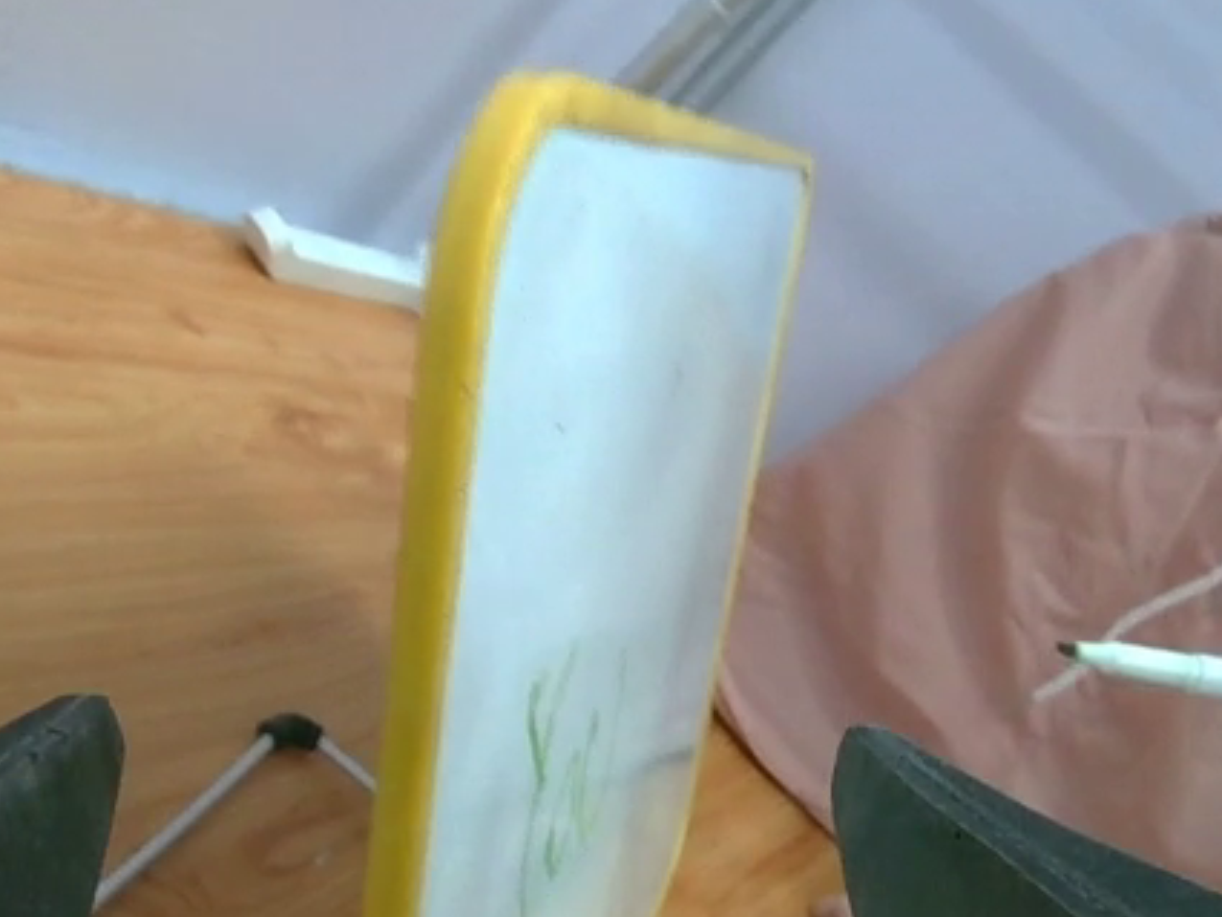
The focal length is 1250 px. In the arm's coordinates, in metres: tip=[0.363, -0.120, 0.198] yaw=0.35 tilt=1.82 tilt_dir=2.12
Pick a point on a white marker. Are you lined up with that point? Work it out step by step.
White marker: pixel (1203, 674)
Where the gripper would land, going straight down: (470, 738)
Gap right in the picture: about 0.182 m
Gap up in the picture: about 0.123 m
Picture right, in the arm's axes = (cos(yaw), sin(yaw)) = (cos(0.35), sin(0.35)) = (0.939, 0.343)
Picture up, in the arm's axes = (-sin(yaw), cos(yaw)) = (-0.343, 0.939)
Move = gap right * picture right + gap up * picture up = 0.182 * (0.939, 0.343) + 0.123 * (-0.343, 0.939) = (0.129, 0.178) m
Target = tip + move = (0.363, -0.120) + (0.129, 0.178) = (0.492, 0.058) m
Distance to move = sqrt(0.129^2 + 0.178^2) = 0.220 m
Lined up (within 0.02 m)? 0.220 >= 0.02, so no
